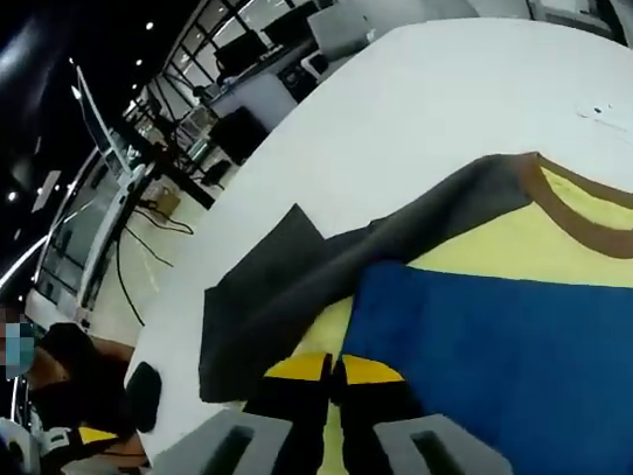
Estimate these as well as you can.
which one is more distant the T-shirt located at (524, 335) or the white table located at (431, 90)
white table
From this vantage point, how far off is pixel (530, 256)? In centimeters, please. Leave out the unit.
9.9
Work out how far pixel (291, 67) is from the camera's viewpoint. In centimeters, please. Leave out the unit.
153.6
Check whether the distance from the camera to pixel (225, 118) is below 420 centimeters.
yes
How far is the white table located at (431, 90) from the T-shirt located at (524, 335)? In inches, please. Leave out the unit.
11.5
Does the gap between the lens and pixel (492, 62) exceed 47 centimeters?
no
